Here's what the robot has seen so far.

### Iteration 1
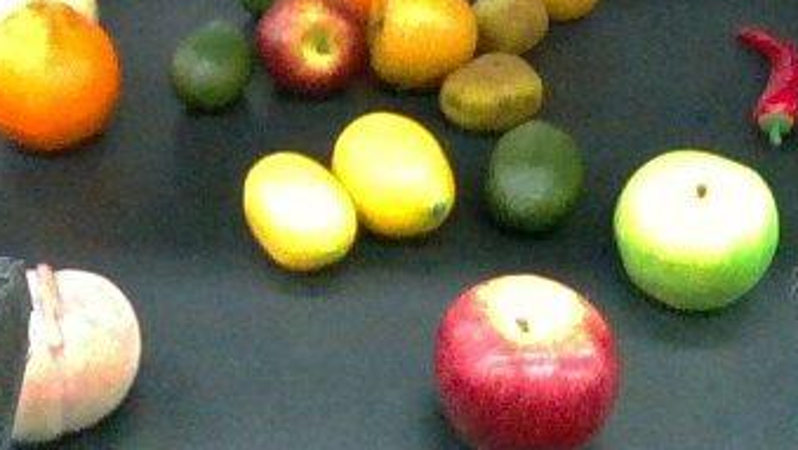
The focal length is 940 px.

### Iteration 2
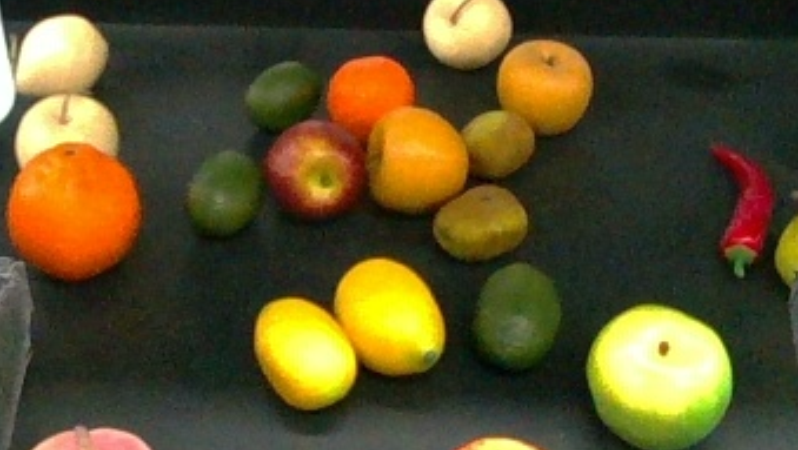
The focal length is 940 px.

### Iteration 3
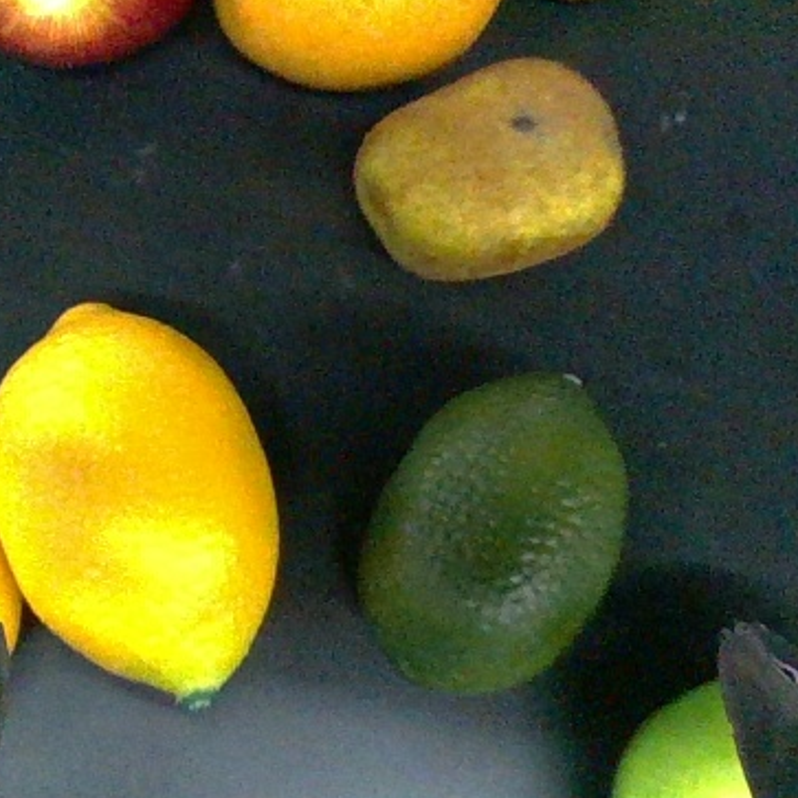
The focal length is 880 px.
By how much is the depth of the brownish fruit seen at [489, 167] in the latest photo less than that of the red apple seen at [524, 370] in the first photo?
18.6 centimeters
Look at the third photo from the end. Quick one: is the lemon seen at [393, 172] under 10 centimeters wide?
yes
